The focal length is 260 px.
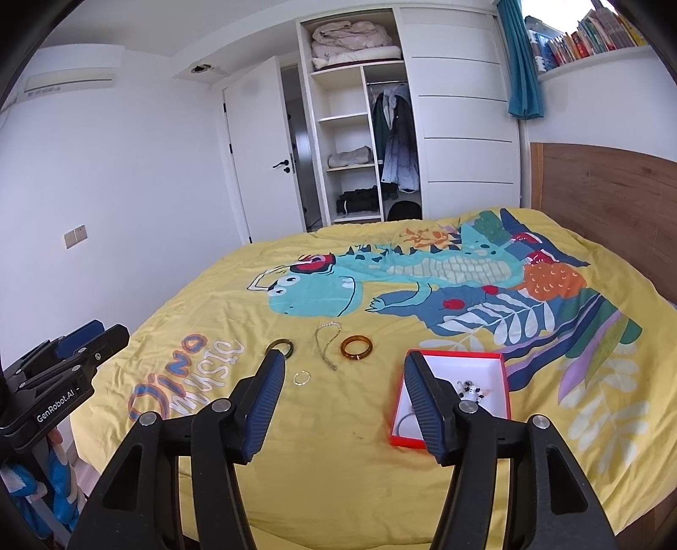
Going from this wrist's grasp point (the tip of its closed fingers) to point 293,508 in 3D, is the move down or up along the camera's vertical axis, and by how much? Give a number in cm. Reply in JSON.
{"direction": "down", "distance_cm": 29.4}

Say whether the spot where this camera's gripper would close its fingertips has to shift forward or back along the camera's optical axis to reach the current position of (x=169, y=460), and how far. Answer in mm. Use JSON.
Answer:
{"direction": "back", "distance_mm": 72}

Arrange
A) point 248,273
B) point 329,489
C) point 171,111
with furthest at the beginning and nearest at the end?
1. point 171,111
2. point 248,273
3. point 329,489

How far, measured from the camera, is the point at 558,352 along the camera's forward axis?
42.1cm

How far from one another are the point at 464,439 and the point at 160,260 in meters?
2.144

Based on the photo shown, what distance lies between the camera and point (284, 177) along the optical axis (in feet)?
6.445

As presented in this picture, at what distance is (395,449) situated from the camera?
14.29 inches

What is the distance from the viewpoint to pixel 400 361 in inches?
21.17

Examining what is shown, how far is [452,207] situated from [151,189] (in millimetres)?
2207

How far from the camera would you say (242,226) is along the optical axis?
2546mm

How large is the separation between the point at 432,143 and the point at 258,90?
1531 mm

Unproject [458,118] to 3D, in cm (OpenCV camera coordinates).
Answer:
(72.9, -108.8, 129.0)

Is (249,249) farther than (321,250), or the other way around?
(249,249)

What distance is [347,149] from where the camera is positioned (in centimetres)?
198.6

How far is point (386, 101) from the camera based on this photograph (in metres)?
1.442

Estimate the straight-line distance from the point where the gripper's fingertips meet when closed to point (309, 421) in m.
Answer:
0.379

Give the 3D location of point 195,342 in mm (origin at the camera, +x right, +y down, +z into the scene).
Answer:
(-450, 163, 684)

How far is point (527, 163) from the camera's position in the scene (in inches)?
50.19

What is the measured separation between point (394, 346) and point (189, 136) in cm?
245.2

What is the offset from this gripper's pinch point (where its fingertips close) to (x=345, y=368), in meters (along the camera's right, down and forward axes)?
(0.000, 0.138, 0.424)

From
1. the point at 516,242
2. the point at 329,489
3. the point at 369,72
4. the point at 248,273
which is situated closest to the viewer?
the point at 329,489

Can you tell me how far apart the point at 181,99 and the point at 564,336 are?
2925 mm

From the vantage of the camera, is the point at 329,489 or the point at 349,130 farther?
the point at 349,130

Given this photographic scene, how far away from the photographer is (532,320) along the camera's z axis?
0.541 m

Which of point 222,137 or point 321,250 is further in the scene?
point 222,137

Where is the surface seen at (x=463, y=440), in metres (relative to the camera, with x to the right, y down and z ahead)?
(0.037, 0.047, 0.066)

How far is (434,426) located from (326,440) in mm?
393
